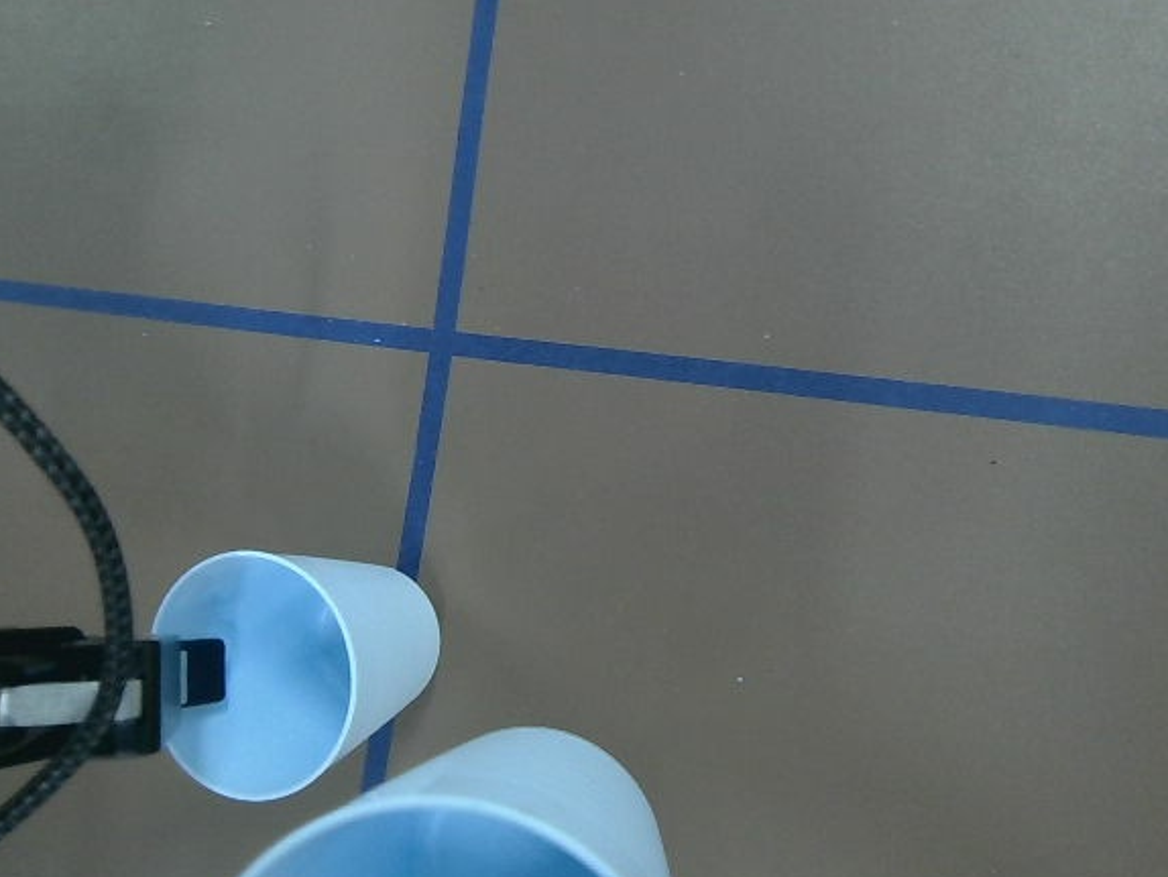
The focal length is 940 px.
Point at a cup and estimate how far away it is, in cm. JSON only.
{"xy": [283, 715], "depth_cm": 33.5}
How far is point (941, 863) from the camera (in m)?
0.34
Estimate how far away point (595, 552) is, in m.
0.37
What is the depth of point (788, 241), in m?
0.36
